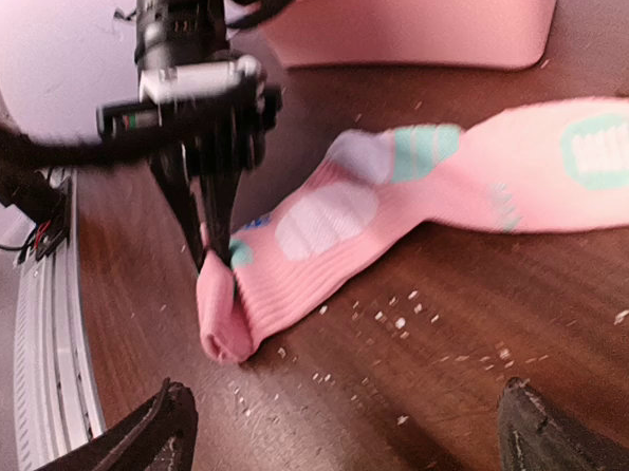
In the photo, the pink tray located at (408, 14) appears, relative to the pink sock located at (577, 165), more to the left.
Along the image's vertical axis, the pink sock located at (577, 165) is displaced from the pink tray located at (408, 14) in this direction: down.
Pushing the pink sock located at (577, 165) to the pink tray located at (408, 14) moves it, in depth from the camera, farther
